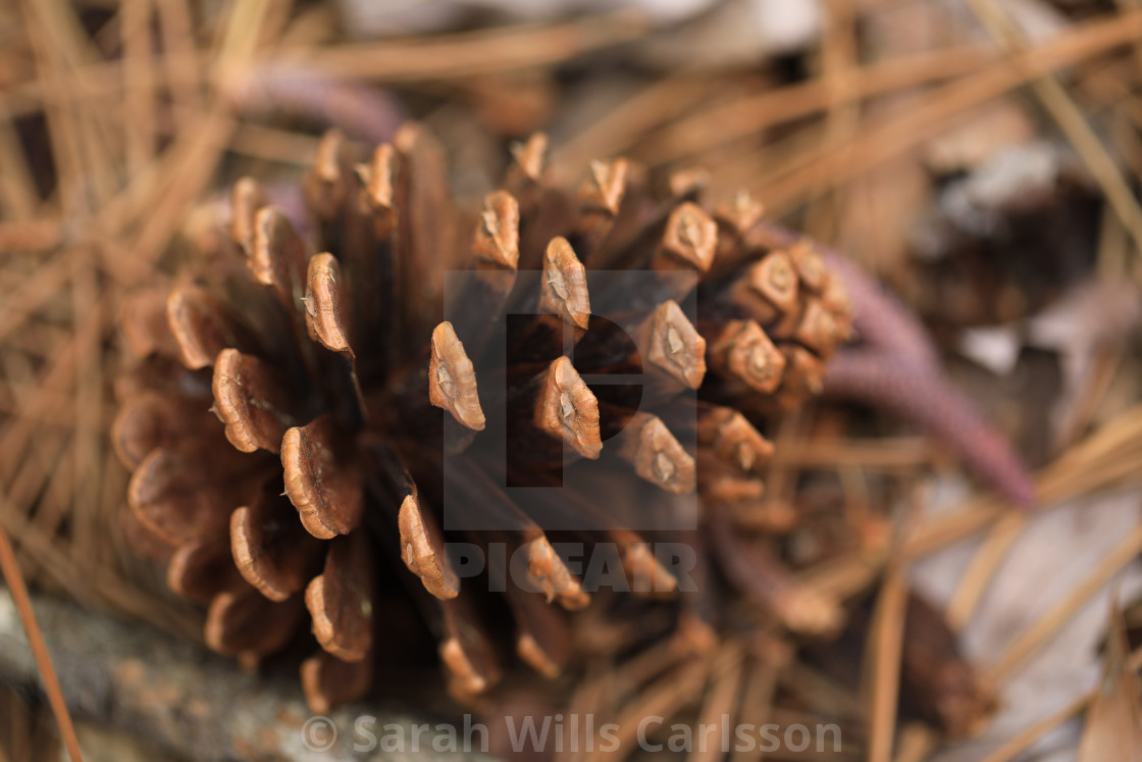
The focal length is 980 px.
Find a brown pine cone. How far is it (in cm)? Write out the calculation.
Pixel: (503, 381)
Edges: (132, 484), (845, 312)
Size in the image = sqrt((845 - 132)^2 + (484 - 312)^2) = 733 px
True size: about 8.0 cm
Depth = focal length * true size / size in the image = 980 * 8.0 / 733 = 10.7 cm
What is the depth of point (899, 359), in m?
0.130
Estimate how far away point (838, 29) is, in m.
0.149
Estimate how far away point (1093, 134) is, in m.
0.138
